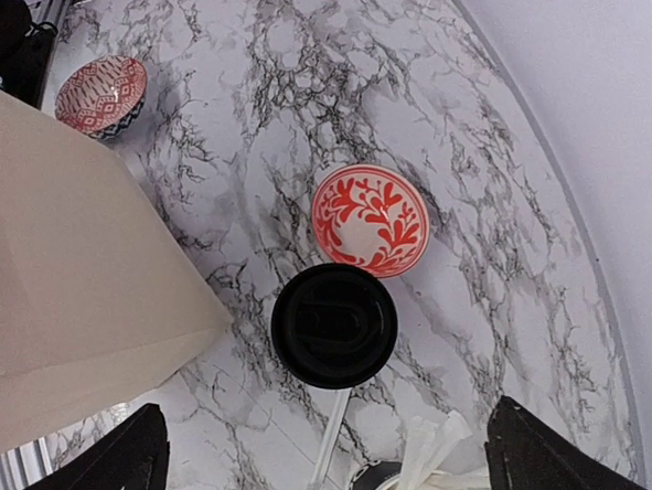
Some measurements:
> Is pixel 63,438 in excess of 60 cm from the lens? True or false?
false
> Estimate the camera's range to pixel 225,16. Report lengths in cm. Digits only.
49.4
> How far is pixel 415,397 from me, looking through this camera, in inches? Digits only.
14.1
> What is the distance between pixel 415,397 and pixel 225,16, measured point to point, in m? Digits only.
0.575
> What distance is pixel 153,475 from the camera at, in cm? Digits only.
8.3
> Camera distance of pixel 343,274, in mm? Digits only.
261
